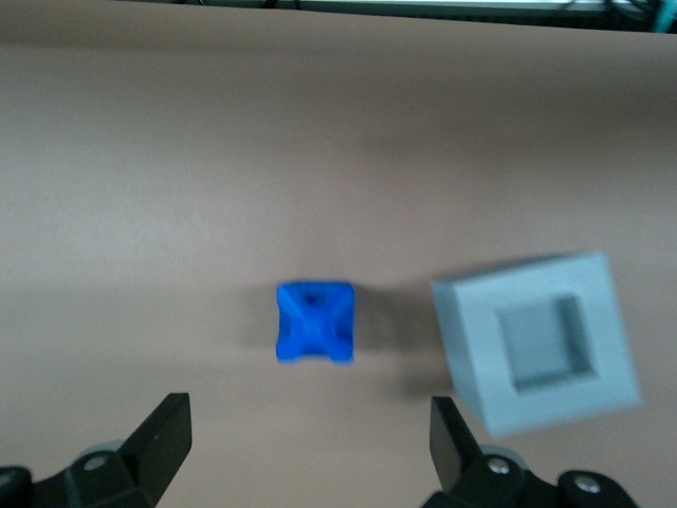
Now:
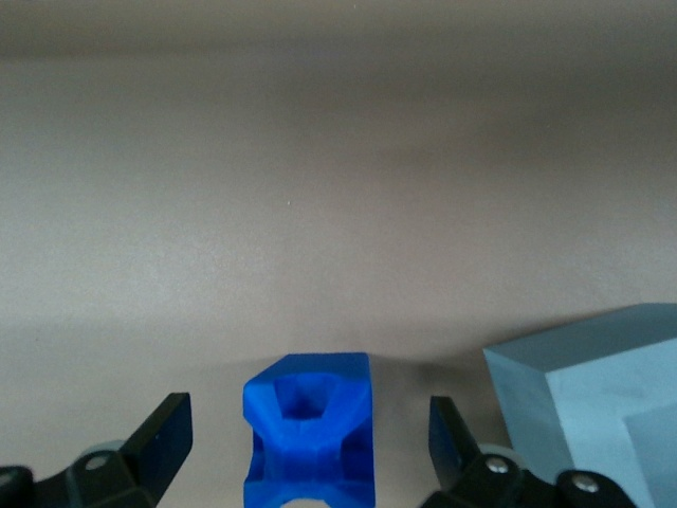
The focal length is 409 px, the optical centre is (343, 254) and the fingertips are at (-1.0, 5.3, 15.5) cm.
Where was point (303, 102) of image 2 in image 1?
[310, 97]
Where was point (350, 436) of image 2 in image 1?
[340, 316]
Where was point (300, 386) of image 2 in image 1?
[309, 291]
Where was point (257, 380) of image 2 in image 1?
[284, 282]
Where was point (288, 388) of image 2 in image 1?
[302, 291]
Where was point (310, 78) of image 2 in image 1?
[316, 79]
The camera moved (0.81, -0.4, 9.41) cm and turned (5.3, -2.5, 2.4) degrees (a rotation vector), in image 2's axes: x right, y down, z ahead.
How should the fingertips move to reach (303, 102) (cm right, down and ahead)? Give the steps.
In image 1: (310, 97)
Lens distortion: small
Without the rotation = (310, 97) rotated by (-5.3, 2.5, -2.4) degrees = (323, 140)
Disparity in y = 140 - 102 = 38 px
Pixels from centre = 140 - 254 = -114 px
Depth = (focal length · move down - pixels from centre · move ahead) / disparity = (409 · (-0.4) - (-114) · 9.41) / 38 = (-163.6 - (-1072.74)) / 38 = 909.14 / 38 = 23.9 cm
Right of the camera = (x - centre x) · depth / focal length = (303 - 343) · 23.9 / 409 = -2.3 cm
Down from the camera = (y - centre y) · depth / focal length = (102 - 254) · 23.9 / 409 = -8.9 cm
From the fingertips = (right, down, depth) - fingertips = (-2.3, -8.9, 23.9) - (-1.0, 5.3, 15.5) = (-1.3, -14.2, 8.4) cm
Between the fingers? no
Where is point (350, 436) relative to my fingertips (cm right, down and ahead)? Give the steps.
In image 1: (340, 316)
Lens distortion: small
Without the rotation = (340, 316) rotated by (-5.3, 2.5, -2.4) degrees = (361, 355)
Disparity in y = 355 - 436 = -81 px
Pixels from centre = 355 - 254 = 101 px
Depth = (focal length · move down - pixels from centre · move ahead) / disparity = (409 · (-0.4) - 101 · 9.41) / (-81) = (-163.6 - 950.41) / (-81) = -1114.01 / (-81) = 13.8 cm
Right of the camera = (x - centre x) · depth / focal length = (350 - 343) · 13.8 / 409 = 0.2 cm
Down from the camera = (y - centre y) · depth / focal length = (436 - 254) · 13.8 / 409 = 6.1 cm
From the fingertips = (right, down, depth) - fingertips = (0.2, 6.1, 13.8) - (-1.0, 5.3, 15.5) = (1.2, 0.8, -1.7) cm
Between the fingers? yes
